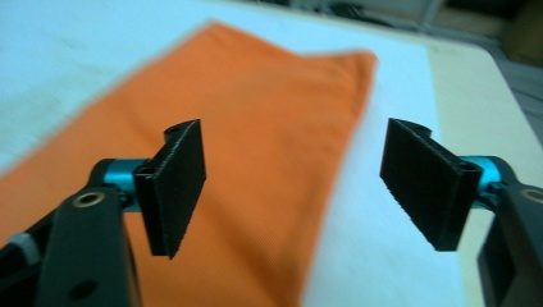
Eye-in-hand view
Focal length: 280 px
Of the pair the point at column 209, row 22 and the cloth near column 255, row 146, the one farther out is the point at column 209, row 22.
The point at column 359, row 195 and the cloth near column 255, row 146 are 8.6 cm apart.
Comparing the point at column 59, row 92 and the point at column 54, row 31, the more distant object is the point at column 54, row 31.
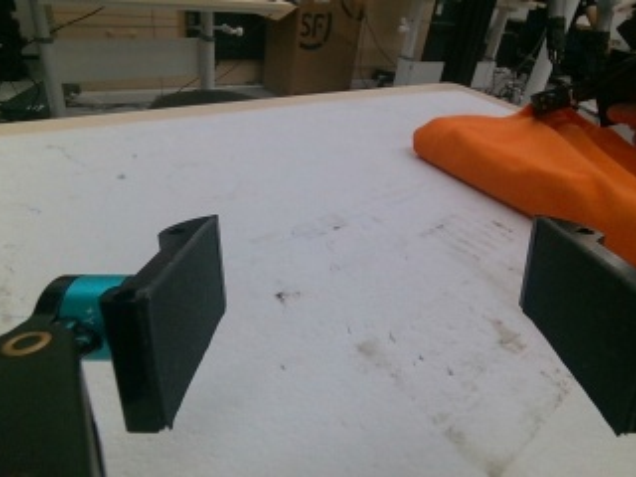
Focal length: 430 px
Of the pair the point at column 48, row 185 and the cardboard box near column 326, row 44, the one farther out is the cardboard box near column 326, row 44.
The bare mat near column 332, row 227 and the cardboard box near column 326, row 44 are 260.0 cm apart.
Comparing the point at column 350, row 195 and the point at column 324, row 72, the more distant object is the point at column 324, row 72.
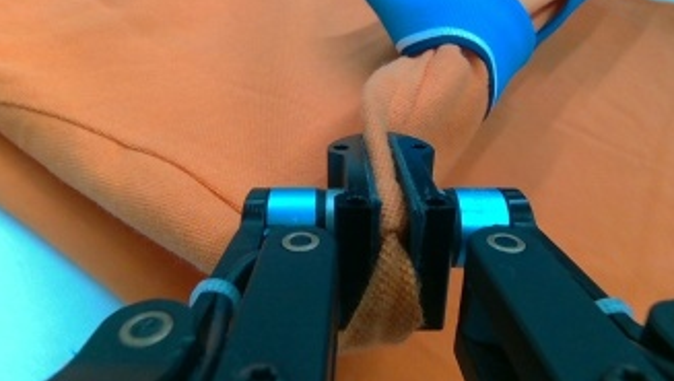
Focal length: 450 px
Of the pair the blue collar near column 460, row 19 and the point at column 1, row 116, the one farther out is the blue collar near column 460, row 19.
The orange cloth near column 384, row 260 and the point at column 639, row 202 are 16.3 cm apart.
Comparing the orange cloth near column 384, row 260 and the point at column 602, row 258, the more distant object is the point at column 602, row 258.
